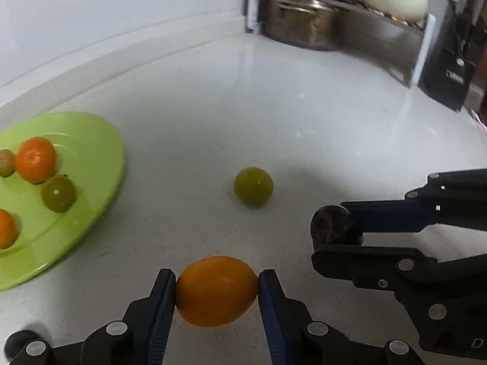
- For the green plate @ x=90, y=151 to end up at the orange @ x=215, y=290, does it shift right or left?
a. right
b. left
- a. right
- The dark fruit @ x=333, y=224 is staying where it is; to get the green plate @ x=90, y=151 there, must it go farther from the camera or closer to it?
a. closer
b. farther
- a. closer
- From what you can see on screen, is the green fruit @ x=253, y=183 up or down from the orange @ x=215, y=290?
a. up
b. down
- a. up
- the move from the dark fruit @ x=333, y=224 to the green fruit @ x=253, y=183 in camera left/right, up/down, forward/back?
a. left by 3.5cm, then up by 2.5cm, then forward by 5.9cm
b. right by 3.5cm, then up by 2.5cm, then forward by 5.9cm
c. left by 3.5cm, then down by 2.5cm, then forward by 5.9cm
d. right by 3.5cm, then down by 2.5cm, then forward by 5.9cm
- a. left by 3.5cm, then up by 2.5cm, then forward by 5.9cm
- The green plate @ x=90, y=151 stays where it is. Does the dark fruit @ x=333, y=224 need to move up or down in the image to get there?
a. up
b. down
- a. up
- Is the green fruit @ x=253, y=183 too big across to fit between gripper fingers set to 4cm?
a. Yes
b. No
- b. No
